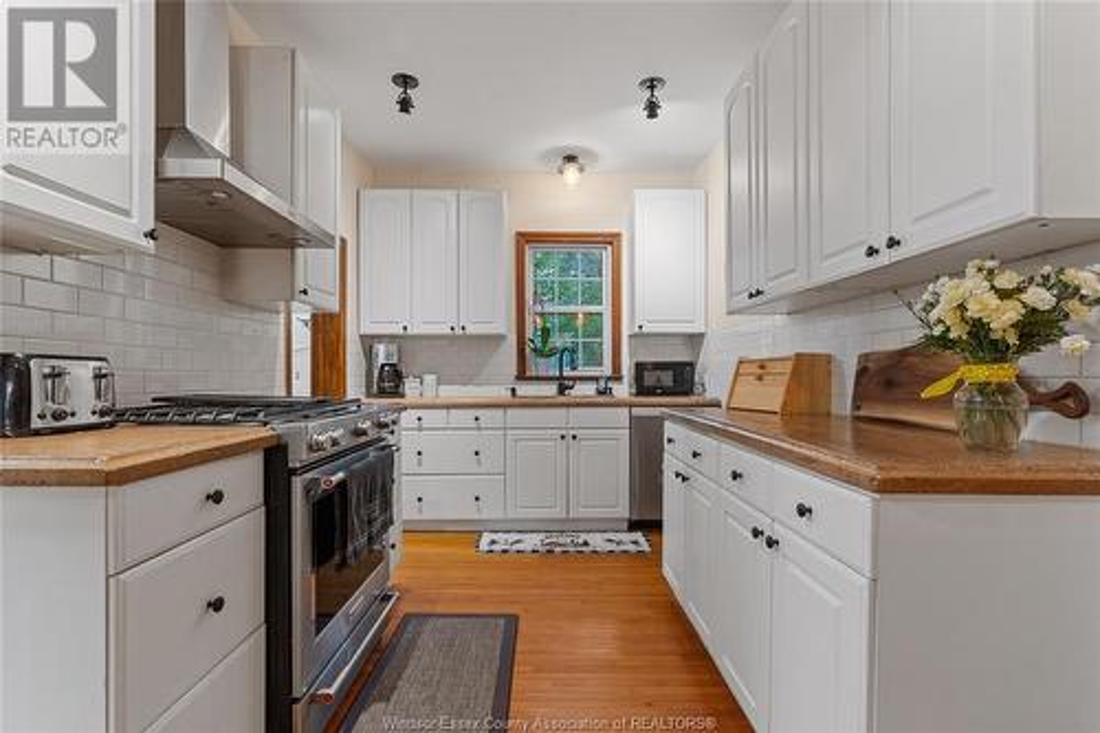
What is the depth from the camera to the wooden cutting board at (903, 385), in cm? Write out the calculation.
Edges: (851, 401), (952, 401)
Actual size across the view ≈ 33.8 cm
Size in the image = 952 − 851 = 101 px
Focal length ≈ 590 px
Distance = focal length × actual size ÷ size in the image = 590 × 33.8 ÷ 101 = 197.4 cm
